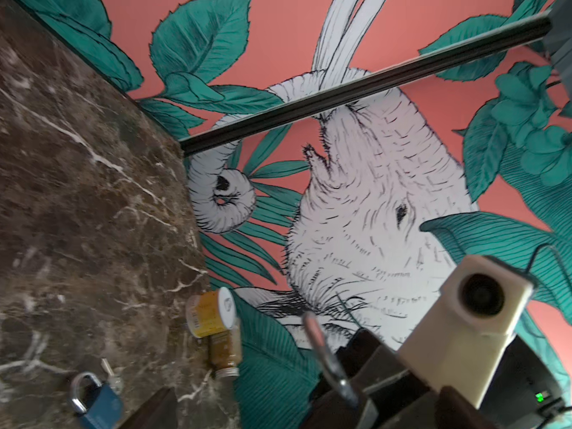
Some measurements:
Q: Shove the can seen at (210, 308) toward the blue padlock seen at (100, 416): does it go left or right in this picture?
A: left
Q: If they were matching objects, which would take up fewer pixels in this wrist-camera shot, the can seen at (210, 308) or the blue padlock seen at (100, 416)?
A: the can
Q: If a person has spotted the blue padlock seen at (100, 416), is looking leftward in the picture the right advice for finding the can seen at (210, 308)?
A: no
Q: Comparing closeness to the camera, which of these claims is a mistake: the blue padlock seen at (100, 416) is nearer or the can seen at (210, 308) is nearer?
A: the can is nearer
